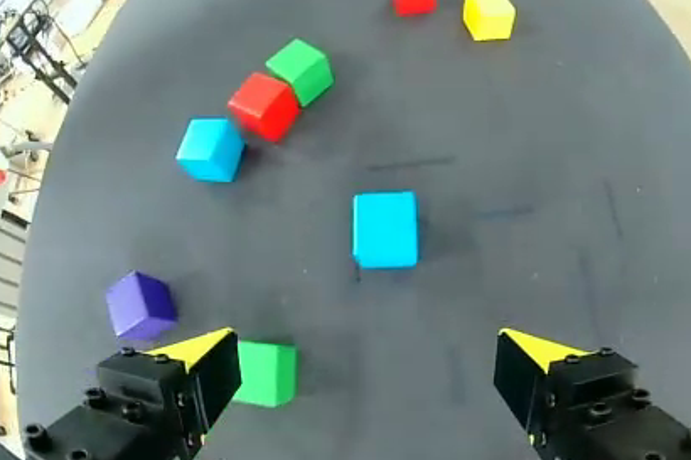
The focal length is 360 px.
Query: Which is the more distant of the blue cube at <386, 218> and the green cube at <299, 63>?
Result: The green cube.
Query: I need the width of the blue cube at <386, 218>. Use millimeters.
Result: 30 mm.
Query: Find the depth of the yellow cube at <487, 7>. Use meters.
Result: 0.225 m.
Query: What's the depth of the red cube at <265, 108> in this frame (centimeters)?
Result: 20.3 cm.
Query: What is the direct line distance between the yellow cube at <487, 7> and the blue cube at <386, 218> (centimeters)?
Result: 18.0 cm.
